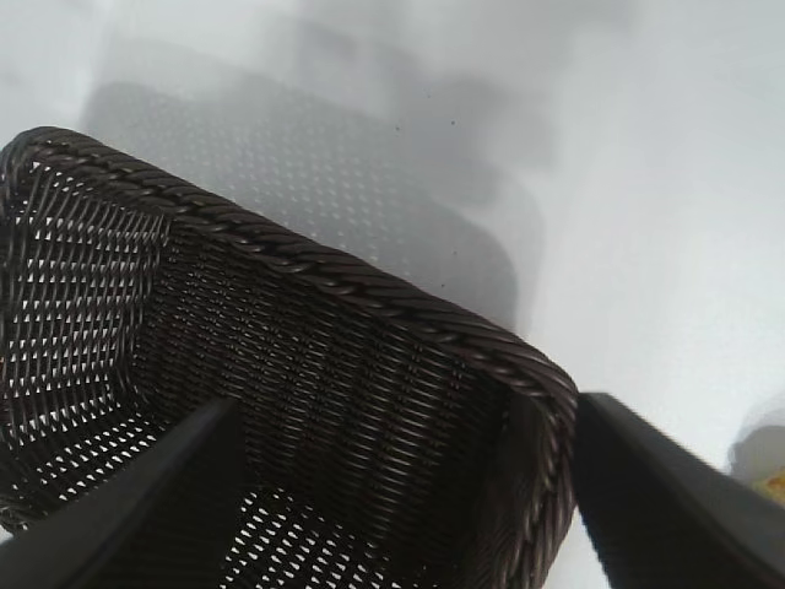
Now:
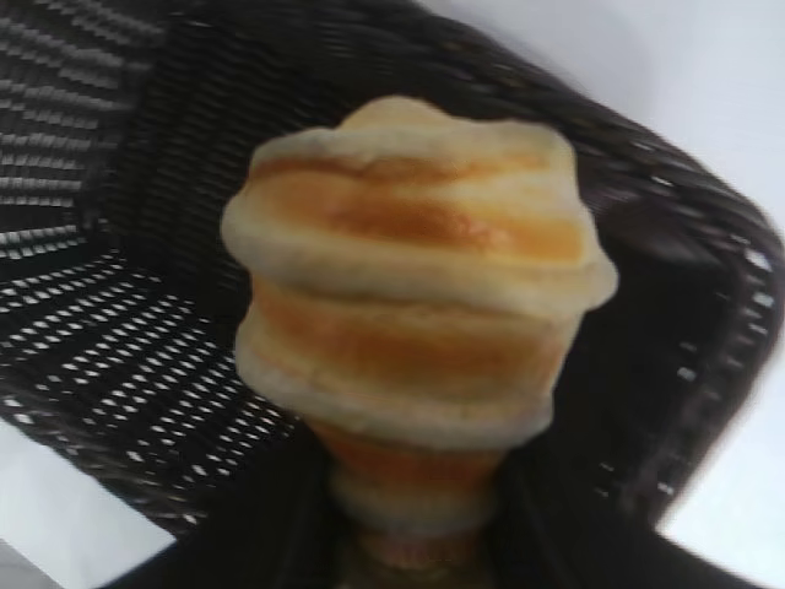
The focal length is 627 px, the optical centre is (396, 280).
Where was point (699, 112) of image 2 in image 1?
[497, 211]
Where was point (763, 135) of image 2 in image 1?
[551, 217]
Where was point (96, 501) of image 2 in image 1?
out of view
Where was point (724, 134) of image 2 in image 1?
[520, 223]
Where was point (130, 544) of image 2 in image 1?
out of view
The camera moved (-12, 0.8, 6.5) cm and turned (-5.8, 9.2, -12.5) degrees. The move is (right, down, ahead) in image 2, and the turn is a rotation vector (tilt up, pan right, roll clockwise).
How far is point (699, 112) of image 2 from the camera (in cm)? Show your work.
Match in image 1: (497, 211)
Lens distortion: small
With the camera's turn undone = (497, 211) rotated by (5.8, -9.2, 12.5) degrees = (416, 160)
Disparity in x = 416 − 699 = -283 px
Pixels from centre = 416 − 396 = 20 px
Depth = (focal length × move right − pixels from centre × move ahead) / disparity = (627 × (-12) − 20 × 6.5) / (-283) = (-7524 − 130) / (-283) = -7654 / (-283) = 27.0 cm
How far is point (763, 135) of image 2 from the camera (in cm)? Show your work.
Match in image 1: (551, 217)
Lens distortion: small
With the camera's turn undone = (551, 217) rotated by (5.8, -9.2, 12.5) degrees = (466, 179)
Disparity in x = 466 − 763 = -297 px
Pixels from centre = 466 − 396 = 70 px
Depth = (focal length × move right − pixels from centre × move ahead) / disparity = (627 × (-12) − 70 × 6.5) / (-297) = (-7524 − 455) / (-297) = -7979 / (-297) = 26.9 cm
